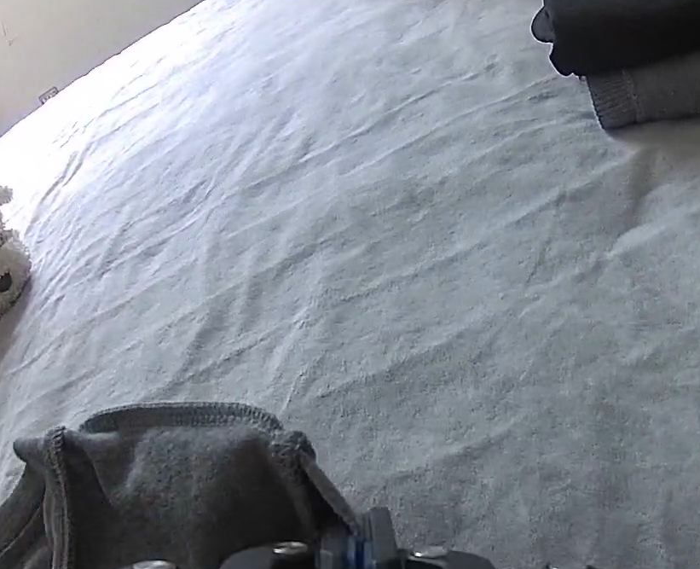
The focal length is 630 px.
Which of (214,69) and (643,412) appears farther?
(214,69)

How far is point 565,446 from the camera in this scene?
0.209 metres

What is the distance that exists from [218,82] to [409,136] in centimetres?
41.1

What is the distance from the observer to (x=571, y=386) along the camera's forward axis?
0.227m

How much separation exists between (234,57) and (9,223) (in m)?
0.366

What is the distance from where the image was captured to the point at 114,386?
1.188ft

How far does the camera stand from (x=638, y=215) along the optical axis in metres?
0.283

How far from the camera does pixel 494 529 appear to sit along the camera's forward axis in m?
0.199

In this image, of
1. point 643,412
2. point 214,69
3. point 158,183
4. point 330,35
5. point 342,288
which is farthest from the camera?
point 214,69

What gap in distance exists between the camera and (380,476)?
0.234m

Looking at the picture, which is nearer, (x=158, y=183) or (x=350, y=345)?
(x=350, y=345)

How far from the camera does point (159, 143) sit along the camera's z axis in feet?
2.163

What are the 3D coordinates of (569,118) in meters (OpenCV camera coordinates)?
(0.131, -0.104, 0.362)

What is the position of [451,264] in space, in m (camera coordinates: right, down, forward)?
(0.050, -0.010, 0.313)

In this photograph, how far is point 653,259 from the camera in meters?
0.258

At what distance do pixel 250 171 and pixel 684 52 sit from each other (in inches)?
12.83

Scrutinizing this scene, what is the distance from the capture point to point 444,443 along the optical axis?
23.5 centimetres

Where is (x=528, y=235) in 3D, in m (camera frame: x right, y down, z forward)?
(0.087, -0.025, 0.305)

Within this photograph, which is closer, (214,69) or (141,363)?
(141,363)

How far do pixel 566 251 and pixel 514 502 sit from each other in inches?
5.13

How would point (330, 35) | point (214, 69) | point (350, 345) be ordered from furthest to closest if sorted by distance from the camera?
point (214, 69)
point (330, 35)
point (350, 345)

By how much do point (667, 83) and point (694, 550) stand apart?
25.5 centimetres

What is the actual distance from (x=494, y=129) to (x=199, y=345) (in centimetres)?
22.1
